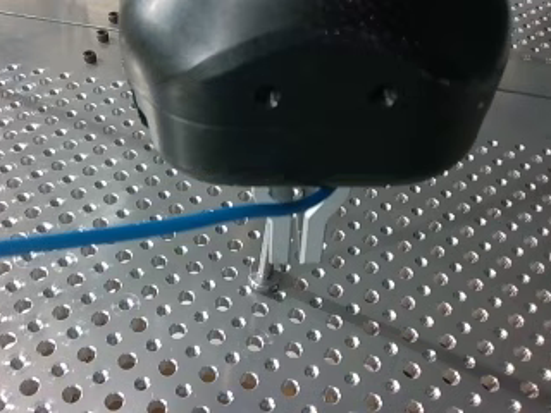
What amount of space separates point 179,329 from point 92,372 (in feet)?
0.152

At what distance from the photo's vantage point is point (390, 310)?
0.289 m

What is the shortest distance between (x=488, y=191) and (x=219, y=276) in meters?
0.195

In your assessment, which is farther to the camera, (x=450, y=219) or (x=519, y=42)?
(x=519, y=42)

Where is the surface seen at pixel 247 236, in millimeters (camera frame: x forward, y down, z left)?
(310, 18, 17)

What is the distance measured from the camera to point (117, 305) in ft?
0.888

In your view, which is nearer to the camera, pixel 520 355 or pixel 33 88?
pixel 520 355

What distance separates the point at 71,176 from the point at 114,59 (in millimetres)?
128

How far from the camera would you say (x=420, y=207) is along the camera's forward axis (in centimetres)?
34.2

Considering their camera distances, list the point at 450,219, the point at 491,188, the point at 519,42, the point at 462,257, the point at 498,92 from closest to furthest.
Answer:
1. the point at 462,257
2. the point at 450,219
3. the point at 491,188
4. the point at 498,92
5. the point at 519,42

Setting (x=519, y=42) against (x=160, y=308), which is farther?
(x=519, y=42)

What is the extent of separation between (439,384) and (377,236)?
0.305 feet

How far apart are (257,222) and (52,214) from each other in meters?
0.121

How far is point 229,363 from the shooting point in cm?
25.7

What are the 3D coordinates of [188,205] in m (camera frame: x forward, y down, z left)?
(0.321, -0.001, 0.054)

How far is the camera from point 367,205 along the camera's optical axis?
1.108ft

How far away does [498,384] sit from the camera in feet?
0.879

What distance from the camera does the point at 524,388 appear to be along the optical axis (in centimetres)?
26.8

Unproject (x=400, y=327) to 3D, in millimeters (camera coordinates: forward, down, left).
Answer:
(282, 65, -67)

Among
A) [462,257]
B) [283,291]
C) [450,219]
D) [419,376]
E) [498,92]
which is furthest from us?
[498,92]

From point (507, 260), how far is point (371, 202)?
0.087 metres

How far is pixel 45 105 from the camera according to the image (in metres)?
0.365

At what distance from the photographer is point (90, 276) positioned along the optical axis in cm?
28.0
